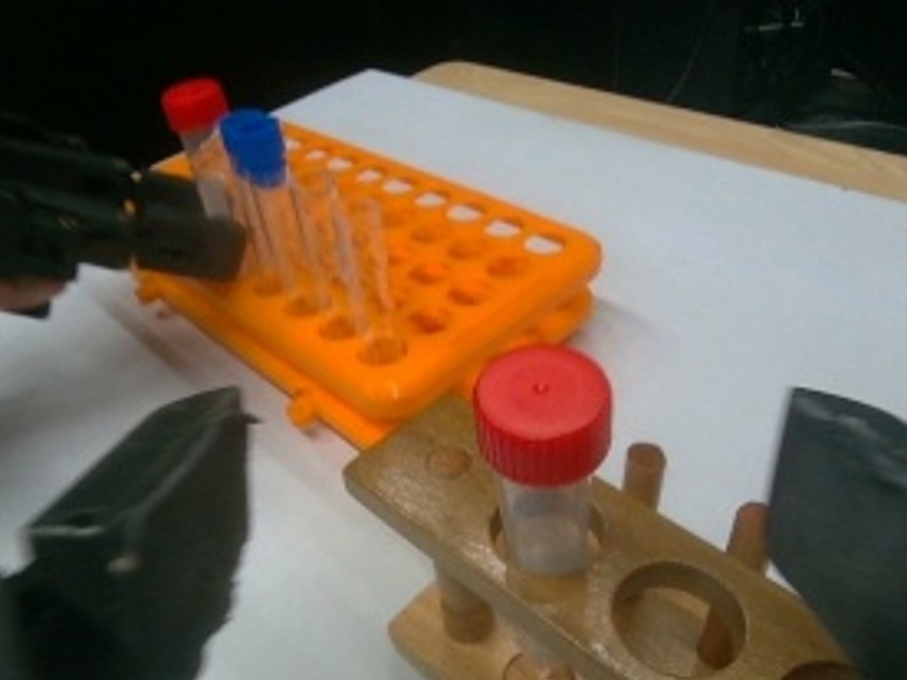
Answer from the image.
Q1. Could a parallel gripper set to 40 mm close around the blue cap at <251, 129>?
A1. Yes.

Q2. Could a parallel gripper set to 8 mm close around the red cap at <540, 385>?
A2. No.

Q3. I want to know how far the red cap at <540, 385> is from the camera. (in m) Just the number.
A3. 0.106

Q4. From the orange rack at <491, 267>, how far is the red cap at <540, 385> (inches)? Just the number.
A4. 7.4

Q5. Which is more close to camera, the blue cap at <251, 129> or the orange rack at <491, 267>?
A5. blue cap

